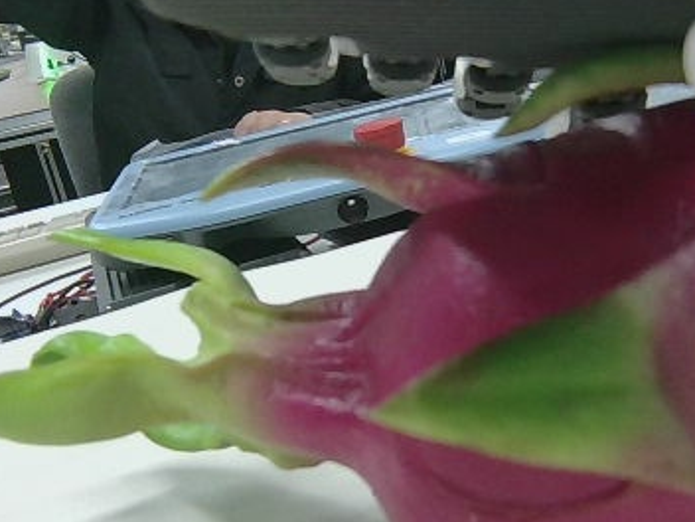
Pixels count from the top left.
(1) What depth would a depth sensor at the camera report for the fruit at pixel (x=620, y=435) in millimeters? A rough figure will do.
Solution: ~102 millimeters
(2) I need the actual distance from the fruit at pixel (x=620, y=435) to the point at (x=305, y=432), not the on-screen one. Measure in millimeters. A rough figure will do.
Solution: ~51 millimeters
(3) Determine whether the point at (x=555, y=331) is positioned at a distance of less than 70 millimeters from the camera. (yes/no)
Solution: No
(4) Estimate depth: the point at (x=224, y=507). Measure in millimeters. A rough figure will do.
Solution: ~255 millimeters
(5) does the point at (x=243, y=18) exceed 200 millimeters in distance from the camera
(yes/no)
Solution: No
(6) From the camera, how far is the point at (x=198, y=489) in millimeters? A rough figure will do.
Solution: ~266 millimeters
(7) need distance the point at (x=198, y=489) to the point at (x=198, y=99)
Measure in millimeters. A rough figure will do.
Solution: ~1067 millimeters
